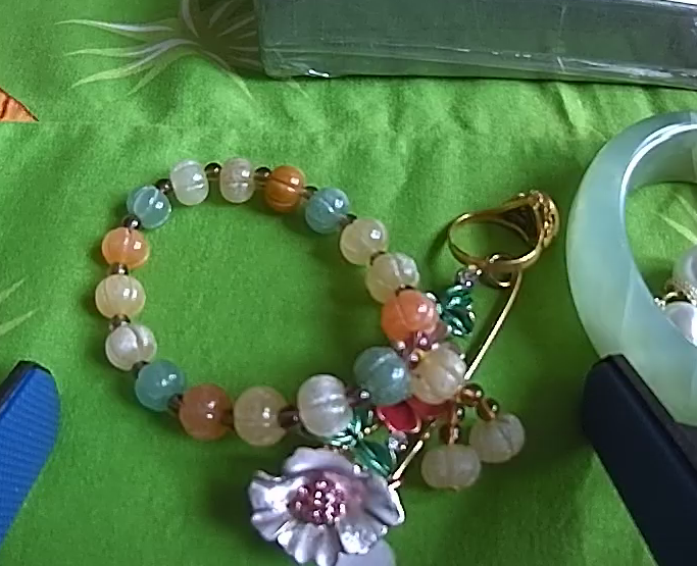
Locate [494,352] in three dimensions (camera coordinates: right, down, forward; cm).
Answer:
(2.9, 1.4, 12.3)

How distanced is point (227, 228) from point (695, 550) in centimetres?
10.9

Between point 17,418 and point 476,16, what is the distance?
0.130m

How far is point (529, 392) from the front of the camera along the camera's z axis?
0.391 ft

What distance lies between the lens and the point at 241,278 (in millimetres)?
129

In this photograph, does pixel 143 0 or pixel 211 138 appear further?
pixel 143 0

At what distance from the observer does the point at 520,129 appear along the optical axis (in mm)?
150

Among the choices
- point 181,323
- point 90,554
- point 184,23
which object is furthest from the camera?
point 184,23

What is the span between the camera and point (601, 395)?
10.5 cm

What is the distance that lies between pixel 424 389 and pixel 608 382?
0.032m

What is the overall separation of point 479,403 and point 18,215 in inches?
4.29

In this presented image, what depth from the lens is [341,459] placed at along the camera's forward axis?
0.100 m

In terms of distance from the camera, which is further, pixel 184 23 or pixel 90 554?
pixel 184 23

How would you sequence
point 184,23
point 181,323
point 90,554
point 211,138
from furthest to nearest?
point 184,23 > point 211,138 > point 181,323 > point 90,554

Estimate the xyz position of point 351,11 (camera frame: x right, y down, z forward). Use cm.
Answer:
(0.1, -6.2, 13.6)

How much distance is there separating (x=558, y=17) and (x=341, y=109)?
5.9 cm

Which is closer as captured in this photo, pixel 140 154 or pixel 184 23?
pixel 140 154

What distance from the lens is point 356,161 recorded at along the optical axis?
0.471 feet

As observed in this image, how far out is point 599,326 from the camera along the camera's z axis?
11.4 centimetres

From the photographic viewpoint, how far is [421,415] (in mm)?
109

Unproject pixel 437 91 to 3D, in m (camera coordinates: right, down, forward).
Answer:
(0.023, -0.049, 0.155)

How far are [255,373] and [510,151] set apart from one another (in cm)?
8.0

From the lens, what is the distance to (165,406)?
11.1 centimetres
